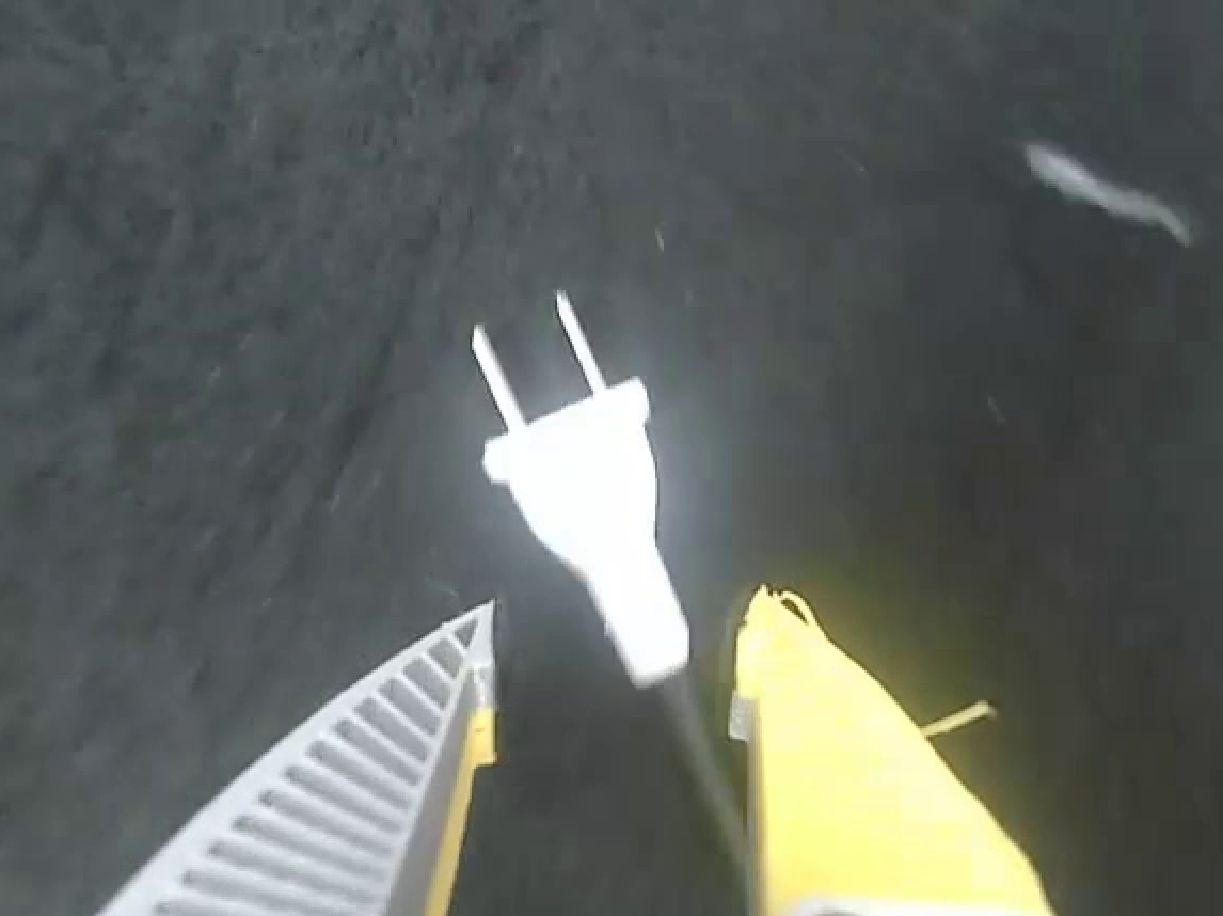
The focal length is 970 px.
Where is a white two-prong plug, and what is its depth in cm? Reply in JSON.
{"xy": [590, 481], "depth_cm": 13.5}
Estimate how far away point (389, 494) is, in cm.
13.3
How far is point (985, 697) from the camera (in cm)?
14.6
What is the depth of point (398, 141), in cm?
13.0
